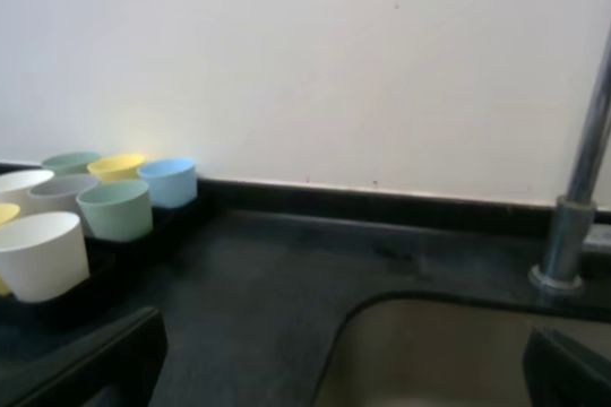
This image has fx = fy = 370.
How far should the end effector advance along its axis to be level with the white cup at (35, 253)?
0.193 metres
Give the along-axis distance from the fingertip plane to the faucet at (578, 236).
0.242 metres
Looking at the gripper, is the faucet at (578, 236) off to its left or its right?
right
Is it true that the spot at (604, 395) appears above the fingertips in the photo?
no
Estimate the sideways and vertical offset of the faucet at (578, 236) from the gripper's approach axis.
0.230 metres right and 0.127 metres down
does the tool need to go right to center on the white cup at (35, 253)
no
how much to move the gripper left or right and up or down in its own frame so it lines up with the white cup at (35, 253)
0.282 metres left and 0.120 metres down
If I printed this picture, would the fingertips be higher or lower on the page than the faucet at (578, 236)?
lower
